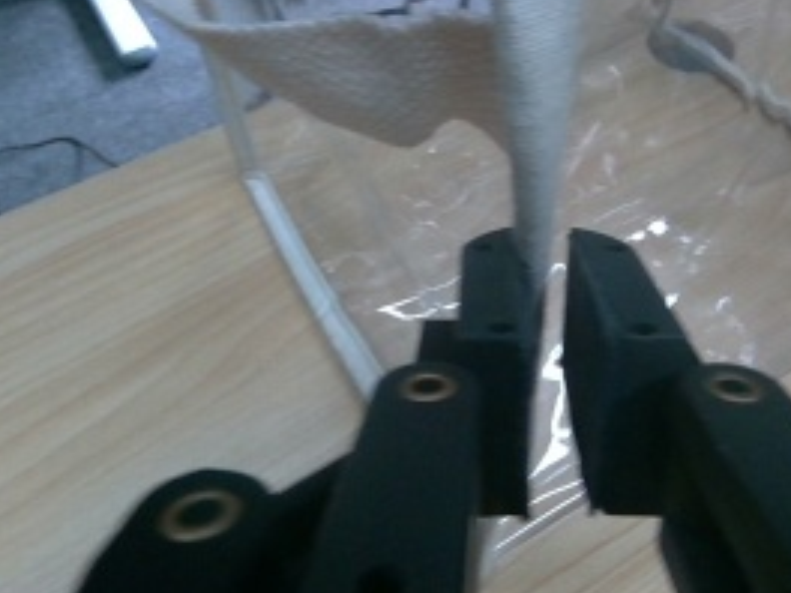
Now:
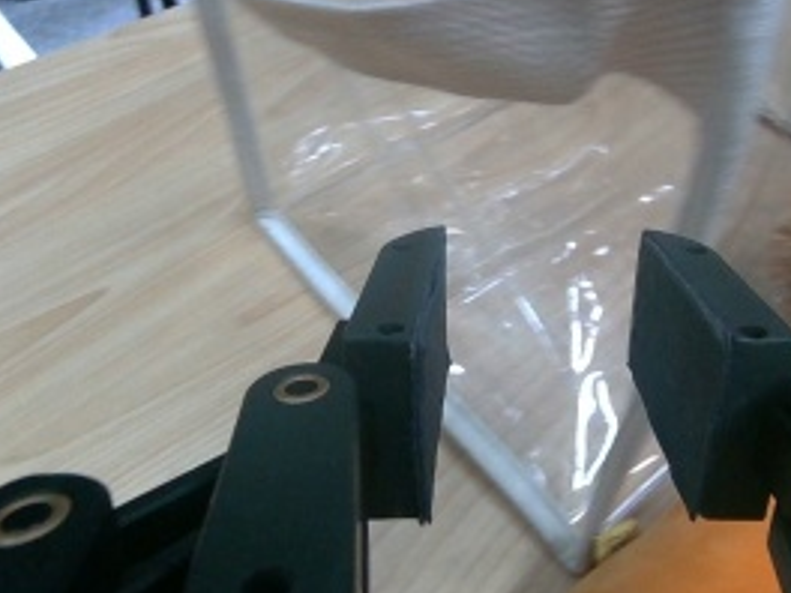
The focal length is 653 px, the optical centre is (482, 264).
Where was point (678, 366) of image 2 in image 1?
on the gripper
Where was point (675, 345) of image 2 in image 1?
on the gripper
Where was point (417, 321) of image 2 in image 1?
on the gripper
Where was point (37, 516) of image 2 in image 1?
on the gripper
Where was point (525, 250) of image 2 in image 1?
out of view
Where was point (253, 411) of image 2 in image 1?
on the gripper
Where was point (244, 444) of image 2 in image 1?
on the gripper
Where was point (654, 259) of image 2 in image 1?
on the gripper
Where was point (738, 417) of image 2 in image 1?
on the gripper
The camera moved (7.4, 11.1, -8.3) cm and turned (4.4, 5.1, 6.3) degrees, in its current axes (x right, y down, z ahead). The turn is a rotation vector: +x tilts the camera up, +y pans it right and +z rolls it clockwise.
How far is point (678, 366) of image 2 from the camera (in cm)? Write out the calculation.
Same point in image 1: it moves with the camera, so can't triangulate
Estimated depth ≈ 8.9 cm
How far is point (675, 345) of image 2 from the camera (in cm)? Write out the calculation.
Same point in image 1: it moves with the camera, so can't triangulate
Estimated depth ≈ 9.1 cm
